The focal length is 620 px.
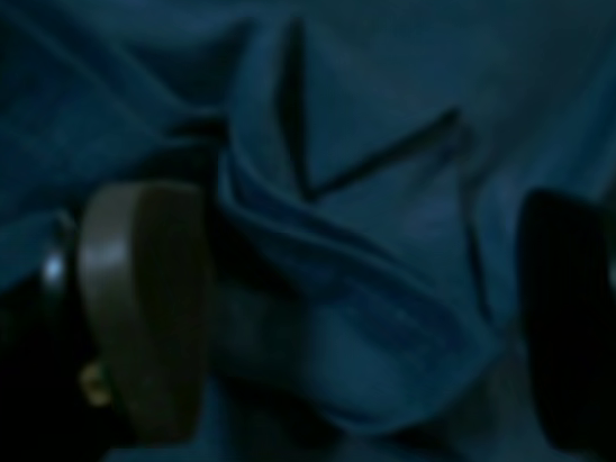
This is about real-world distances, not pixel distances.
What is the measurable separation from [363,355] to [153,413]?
0.132ft

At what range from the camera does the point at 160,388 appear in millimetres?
82

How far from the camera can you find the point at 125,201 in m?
0.08

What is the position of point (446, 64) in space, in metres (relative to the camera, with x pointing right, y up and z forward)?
(0.024, 0.029, 0.108)

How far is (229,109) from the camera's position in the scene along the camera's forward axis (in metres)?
0.11

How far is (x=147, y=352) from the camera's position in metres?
0.08

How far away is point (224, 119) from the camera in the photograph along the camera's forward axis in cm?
10.6

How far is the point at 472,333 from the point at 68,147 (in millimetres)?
76

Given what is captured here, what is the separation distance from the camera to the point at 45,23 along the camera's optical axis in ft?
0.34

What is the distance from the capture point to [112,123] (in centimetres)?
10.7

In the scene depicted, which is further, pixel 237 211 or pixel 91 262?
pixel 237 211

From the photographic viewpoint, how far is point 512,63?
0.11 meters

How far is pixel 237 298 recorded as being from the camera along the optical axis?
10.9 cm

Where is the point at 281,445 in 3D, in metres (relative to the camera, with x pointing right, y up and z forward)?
(-0.005, -0.040, 0.114)

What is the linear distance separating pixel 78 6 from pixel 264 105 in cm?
3.2

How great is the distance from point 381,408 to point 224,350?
1.17 inches

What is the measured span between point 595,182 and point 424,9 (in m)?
0.04

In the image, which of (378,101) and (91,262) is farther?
(378,101)

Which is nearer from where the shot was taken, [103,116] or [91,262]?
[91,262]

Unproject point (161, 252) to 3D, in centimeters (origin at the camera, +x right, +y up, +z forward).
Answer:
(-1.9, -0.3, 8.4)
